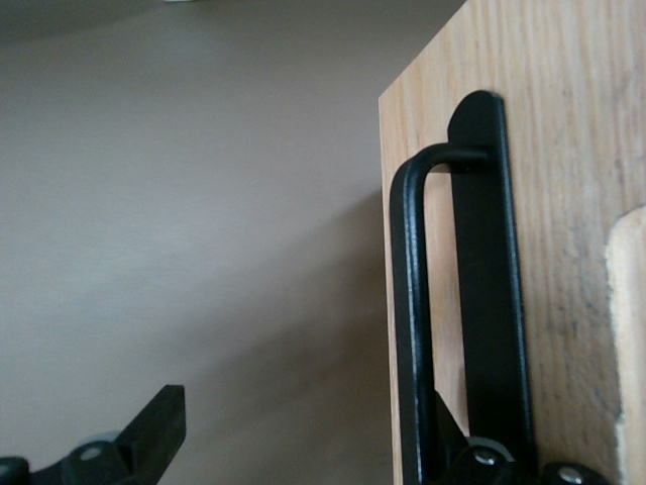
The point at x=46, y=434 is how far from the camera?
a: 263.5 cm
b: 58.6 cm
c: 27.6 cm
d: 124.2 cm
Answer:
c
What distance separates the point at x=475, y=454 from the camera?
a: 10.1 cm
b: 17.5 cm
Answer:
a
Please determine how far apart the point at x=489, y=225 and the point at x=46, y=434 are.
a: 32.3 cm
b: 70.7 cm
c: 14.8 cm
Answer:
a
camera distance: the point at x=1, y=176 less than the point at x=489, y=225?
a: No
b: Yes
Answer:
a
Let me check the distance from the point at x=1, y=176 to the point at x=187, y=186.
a: 7.1 cm
b: 13.1 cm
Answer:
b
